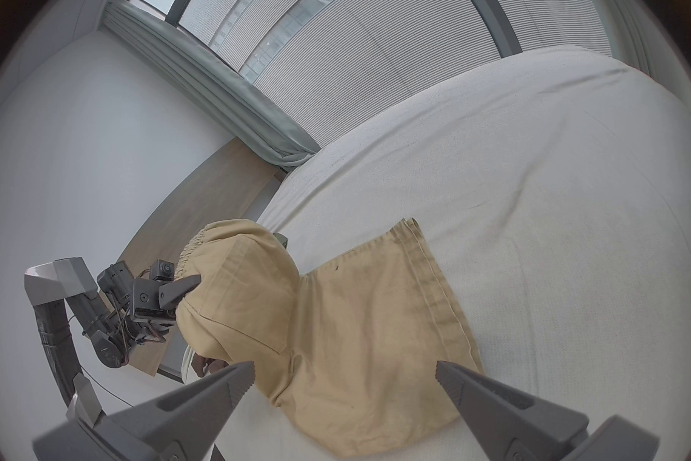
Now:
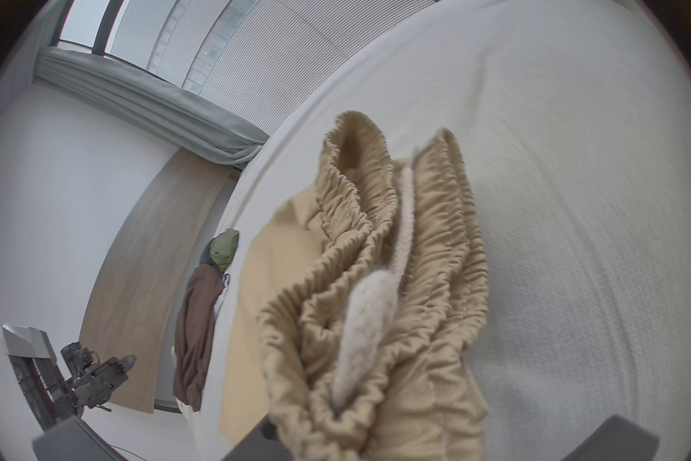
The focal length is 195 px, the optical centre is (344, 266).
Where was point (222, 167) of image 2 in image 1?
[271, 166]
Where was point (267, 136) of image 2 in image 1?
[318, 148]
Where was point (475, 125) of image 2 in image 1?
[498, 242]
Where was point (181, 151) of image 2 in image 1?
[235, 140]
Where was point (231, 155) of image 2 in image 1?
[282, 157]
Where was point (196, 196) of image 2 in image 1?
[241, 187]
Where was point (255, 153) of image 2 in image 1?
[304, 161]
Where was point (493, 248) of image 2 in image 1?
[482, 323]
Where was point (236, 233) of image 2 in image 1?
[285, 239]
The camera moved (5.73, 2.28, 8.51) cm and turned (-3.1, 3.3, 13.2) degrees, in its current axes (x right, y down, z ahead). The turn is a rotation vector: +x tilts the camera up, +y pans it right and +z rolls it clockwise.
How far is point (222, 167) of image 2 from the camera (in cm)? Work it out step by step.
Same point in image 1: (271, 166)
Lens distortion: too large to triangulate
Depth by eye ≈ 108.6 cm
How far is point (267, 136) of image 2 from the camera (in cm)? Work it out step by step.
Same point in image 1: (318, 148)
Lens distortion: too large to triangulate
Depth by eye ≈ 106.6 cm
